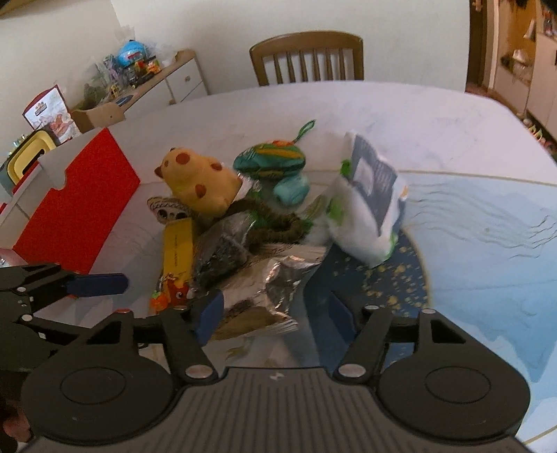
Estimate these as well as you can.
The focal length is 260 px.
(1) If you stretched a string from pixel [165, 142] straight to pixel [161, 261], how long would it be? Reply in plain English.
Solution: Pixel [165, 142] and pixel [161, 261] are 10.8 inches apart.
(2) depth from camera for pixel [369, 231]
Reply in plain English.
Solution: Pixel [369, 231] is at a depth of 7.0 inches.
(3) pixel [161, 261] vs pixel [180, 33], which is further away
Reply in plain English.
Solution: Of the pair pixel [161, 261] and pixel [180, 33], the one farther out is pixel [180, 33].
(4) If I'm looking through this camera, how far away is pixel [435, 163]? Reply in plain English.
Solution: The estimated depth of pixel [435, 163] from the camera is 10.4 inches.
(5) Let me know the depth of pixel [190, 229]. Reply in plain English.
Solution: The distance from the camera to pixel [190, 229] is 9.0 inches.
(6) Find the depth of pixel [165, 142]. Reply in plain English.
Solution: The depth of pixel [165, 142] is 16.9 inches.
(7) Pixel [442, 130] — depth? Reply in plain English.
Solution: From the viewpoint of this photo, pixel [442, 130] is 11.8 inches away.
